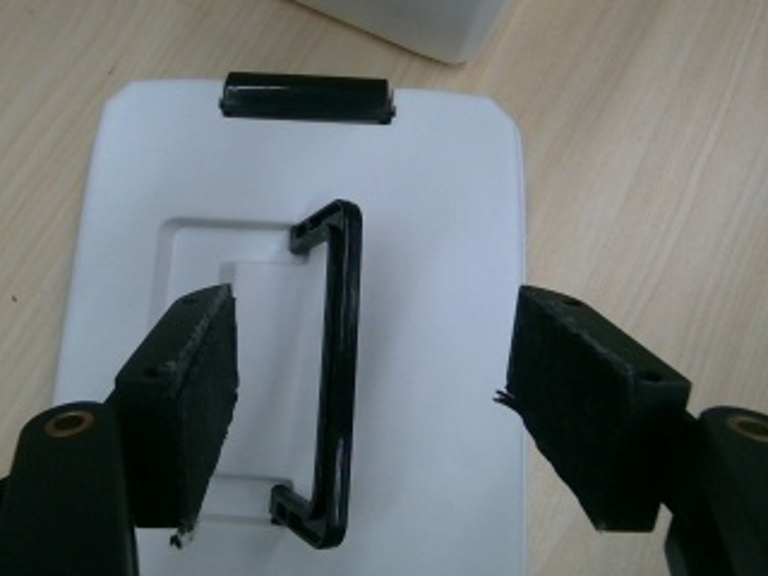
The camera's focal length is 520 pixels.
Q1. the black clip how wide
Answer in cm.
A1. Around 1.8 centimeters.

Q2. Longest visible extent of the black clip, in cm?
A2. Around 6.8 centimeters.

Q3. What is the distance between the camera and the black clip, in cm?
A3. Around 20.8 centimeters.

